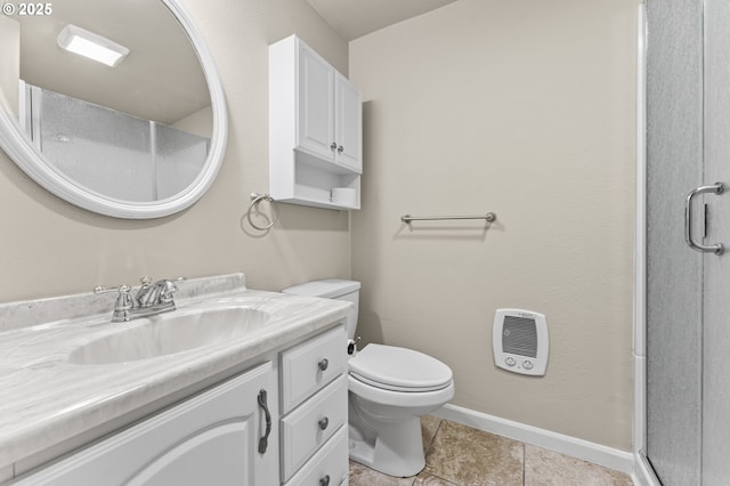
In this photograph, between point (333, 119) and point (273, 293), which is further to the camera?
point (333, 119)

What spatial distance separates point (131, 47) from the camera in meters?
0.96

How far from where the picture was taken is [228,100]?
1232mm

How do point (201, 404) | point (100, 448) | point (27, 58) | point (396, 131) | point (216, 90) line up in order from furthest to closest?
1. point (396, 131)
2. point (216, 90)
3. point (27, 58)
4. point (201, 404)
5. point (100, 448)

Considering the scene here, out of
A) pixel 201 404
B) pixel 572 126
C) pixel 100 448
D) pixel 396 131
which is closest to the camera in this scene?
pixel 100 448

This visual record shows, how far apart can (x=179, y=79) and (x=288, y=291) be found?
2.98ft

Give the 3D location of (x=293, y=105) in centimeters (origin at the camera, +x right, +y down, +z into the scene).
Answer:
(-31, -59, 133)

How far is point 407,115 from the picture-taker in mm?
1797

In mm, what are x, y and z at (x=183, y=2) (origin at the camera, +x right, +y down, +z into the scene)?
(-636, -839, 1081)

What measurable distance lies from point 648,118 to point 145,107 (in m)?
1.85

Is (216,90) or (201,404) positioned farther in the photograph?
(216,90)

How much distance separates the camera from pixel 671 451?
1.05 m

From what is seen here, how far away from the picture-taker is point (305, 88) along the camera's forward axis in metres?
1.39

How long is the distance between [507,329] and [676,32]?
1.27 m

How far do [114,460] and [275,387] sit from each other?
319mm

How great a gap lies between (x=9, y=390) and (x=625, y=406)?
6.31 feet

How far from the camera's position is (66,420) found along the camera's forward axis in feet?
1.23

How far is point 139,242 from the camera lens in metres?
0.95

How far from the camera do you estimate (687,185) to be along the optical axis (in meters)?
0.95

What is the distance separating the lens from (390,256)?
1.85m

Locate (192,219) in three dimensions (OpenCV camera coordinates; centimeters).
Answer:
(-61, -8, 110)

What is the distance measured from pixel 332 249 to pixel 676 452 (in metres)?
1.60

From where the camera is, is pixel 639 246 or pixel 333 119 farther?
pixel 333 119
